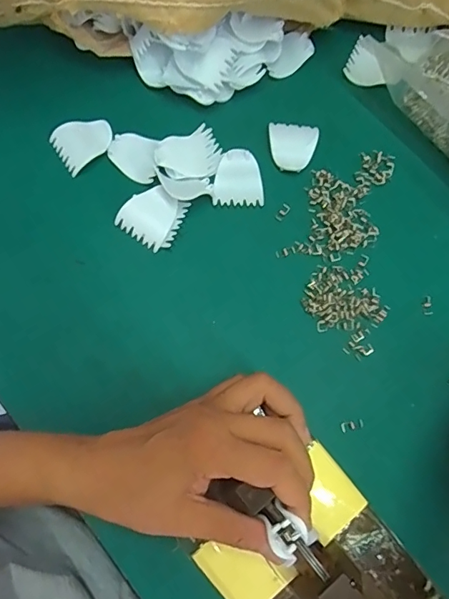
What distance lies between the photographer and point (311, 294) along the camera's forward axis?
351 millimetres

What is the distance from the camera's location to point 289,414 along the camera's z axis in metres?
0.297

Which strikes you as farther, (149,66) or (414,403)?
(149,66)

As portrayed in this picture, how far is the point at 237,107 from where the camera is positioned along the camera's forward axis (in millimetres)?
386

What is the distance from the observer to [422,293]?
13.98 inches

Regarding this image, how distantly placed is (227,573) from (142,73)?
371mm

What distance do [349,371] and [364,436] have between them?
46mm

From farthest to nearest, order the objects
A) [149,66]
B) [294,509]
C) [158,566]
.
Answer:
[149,66] → [158,566] → [294,509]

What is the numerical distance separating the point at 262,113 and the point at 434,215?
0.525 ft

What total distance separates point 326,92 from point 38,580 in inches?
16.61

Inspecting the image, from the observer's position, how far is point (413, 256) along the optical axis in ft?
1.191

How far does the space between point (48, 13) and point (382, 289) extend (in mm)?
317

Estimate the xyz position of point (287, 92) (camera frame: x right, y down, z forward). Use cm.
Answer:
(5.3, -17.2, 39.3)

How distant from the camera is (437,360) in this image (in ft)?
1.125

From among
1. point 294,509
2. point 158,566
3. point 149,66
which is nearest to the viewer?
point 294,509

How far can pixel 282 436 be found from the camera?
273 millimetres

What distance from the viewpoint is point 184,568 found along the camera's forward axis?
0.992ft

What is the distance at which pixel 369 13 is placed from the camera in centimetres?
38.4

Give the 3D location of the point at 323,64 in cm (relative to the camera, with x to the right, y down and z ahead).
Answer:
(8.4, -19.8, 39.8)

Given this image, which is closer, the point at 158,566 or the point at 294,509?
the point at 294,509

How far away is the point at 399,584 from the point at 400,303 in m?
0.187

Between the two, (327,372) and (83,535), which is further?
(83,535)

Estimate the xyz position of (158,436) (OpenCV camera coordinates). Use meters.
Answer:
(-0.038, 0.078, 0.270)
